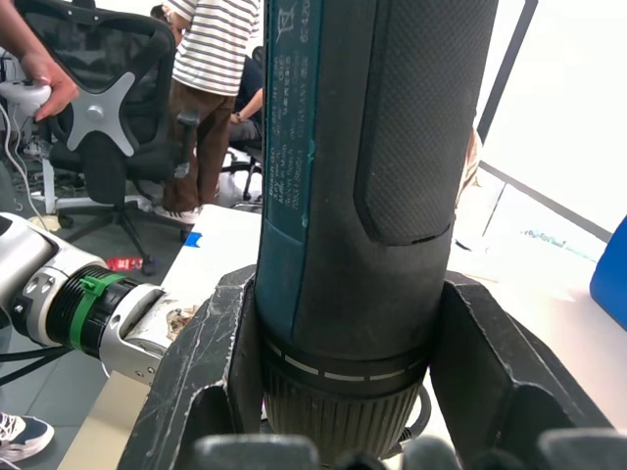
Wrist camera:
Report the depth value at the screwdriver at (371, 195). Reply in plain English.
The estimated depth of the screwdriver at (371, 195) from the camera is 5.9 centimetres.

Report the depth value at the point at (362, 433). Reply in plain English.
The estimated depth of the point at (362, 433) from the camera is 8.0 centimetres.

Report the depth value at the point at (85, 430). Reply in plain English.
The estimated depth of the point at (85, 430) from the camera is 25.3 centimetres.

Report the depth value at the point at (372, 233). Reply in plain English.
The estimated depth of the point at (372, 233) from the camera is 6.1 centimetres.

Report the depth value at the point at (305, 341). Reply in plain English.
The estimated depth of the point at (305, 341) from the camera is 7.0 centimetres.

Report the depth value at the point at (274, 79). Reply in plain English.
The estimated depth of the point at (274, 79) from the camera is 6.1 centimetres.

